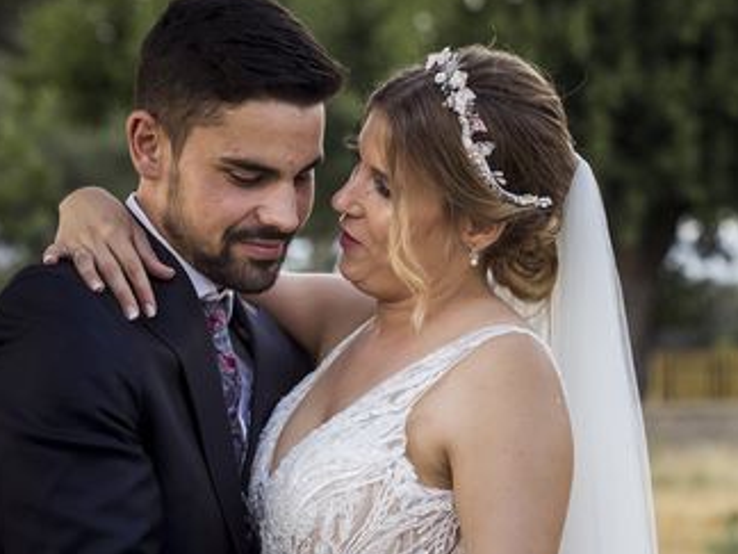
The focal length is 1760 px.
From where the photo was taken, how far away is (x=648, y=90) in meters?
25.8

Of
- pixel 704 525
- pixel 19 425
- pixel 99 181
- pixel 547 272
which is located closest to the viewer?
pixel 19 425

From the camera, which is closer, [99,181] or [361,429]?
[361,429]

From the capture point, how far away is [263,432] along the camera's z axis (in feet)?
11.4

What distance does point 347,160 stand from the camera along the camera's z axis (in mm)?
25329

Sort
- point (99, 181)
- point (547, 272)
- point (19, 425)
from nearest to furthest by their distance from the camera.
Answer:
point (19, 425) → point (547, 272) → point (99, 181)

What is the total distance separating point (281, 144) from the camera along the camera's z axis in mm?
3254

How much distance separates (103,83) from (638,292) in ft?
33.6

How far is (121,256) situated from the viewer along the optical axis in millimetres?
3176

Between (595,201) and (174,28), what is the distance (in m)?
0.91

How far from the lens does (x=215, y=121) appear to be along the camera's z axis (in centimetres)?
324

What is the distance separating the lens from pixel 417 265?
3223mm

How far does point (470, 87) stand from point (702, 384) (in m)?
33.8

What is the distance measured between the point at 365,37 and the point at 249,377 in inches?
971

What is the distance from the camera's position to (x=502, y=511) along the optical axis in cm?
286

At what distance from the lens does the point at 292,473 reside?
3239mm

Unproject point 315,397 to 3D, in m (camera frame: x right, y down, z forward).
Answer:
(-0.10, 0.24, 3.47)

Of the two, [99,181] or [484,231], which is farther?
[99,181]

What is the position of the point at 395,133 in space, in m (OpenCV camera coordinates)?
(0.05, -0.26, 3.26)

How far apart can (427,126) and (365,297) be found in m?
0.82

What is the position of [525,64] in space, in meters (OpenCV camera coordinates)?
(0.29, -0.40, 3.31)

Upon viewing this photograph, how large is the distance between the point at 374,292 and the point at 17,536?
86cm

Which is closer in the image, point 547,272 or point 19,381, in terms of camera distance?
point 19,381
